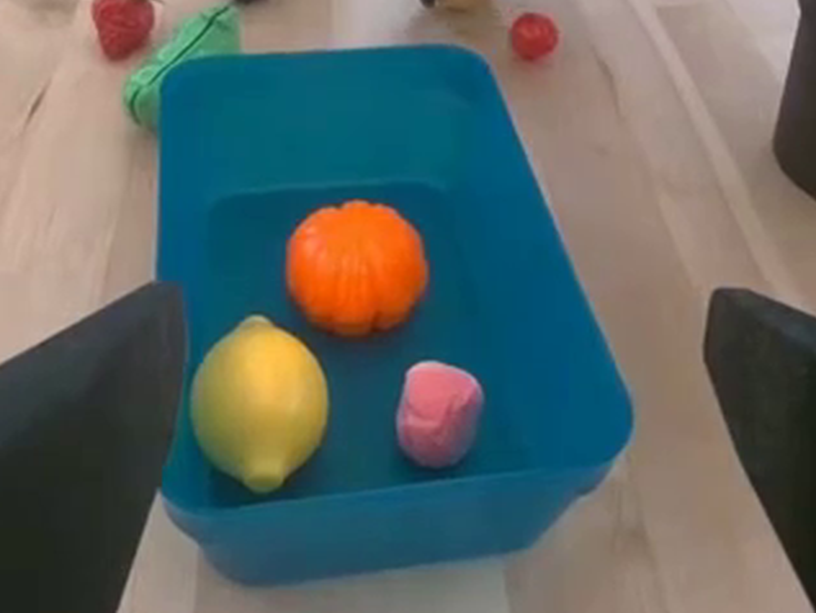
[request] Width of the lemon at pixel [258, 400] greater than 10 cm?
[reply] No
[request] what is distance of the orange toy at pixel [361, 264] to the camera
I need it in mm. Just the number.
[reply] 298
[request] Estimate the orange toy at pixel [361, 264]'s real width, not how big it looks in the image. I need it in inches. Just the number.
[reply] 2.0
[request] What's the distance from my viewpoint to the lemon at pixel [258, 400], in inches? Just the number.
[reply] 9.9
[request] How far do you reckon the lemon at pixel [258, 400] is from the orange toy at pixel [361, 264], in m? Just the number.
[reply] 0.068
